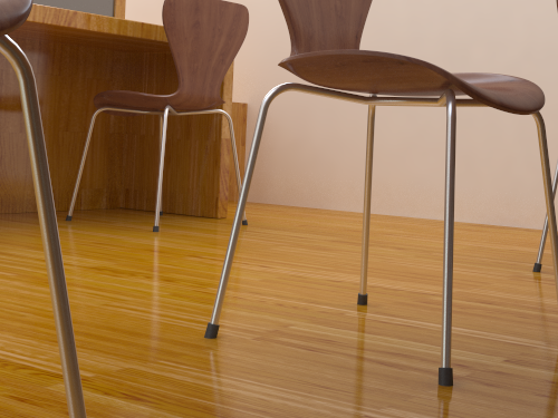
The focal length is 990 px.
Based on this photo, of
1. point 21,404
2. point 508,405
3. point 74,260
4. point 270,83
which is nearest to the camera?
point 21,404

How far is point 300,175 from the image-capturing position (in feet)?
13.2

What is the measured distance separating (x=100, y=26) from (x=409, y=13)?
1.37 meters

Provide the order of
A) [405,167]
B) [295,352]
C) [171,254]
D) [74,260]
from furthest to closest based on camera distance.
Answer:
[405,167]
[171,254]
[74,260]
[295,352]

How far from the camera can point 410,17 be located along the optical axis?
3700 mm

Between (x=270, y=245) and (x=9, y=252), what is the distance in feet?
2.23

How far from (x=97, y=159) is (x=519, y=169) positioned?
4.84 ft

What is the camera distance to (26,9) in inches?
26.5

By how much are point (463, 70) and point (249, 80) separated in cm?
98

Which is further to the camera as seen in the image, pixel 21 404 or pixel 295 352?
pixel 295 352

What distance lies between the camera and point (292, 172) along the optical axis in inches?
159

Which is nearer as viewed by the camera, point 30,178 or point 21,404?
point 21,404

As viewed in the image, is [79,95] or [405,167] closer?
[79,95]

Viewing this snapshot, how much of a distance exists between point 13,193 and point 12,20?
259 cm

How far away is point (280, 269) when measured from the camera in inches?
84.1

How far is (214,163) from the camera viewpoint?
3.29 meters

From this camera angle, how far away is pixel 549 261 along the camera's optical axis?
2.50 m

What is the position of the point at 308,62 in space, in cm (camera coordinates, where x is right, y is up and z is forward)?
(4, 20, 132)

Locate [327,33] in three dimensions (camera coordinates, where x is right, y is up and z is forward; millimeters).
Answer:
(75, 270, 1508)

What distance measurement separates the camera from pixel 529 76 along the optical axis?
11.3ft

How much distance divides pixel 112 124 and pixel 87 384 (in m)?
2.44

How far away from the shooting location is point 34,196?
3227 mm

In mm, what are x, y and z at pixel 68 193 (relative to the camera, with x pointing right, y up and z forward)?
(-710, 54, 3347)
